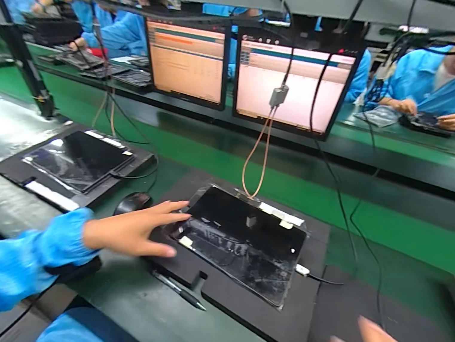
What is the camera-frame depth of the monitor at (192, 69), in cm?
83.6
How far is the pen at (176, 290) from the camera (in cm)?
39.2
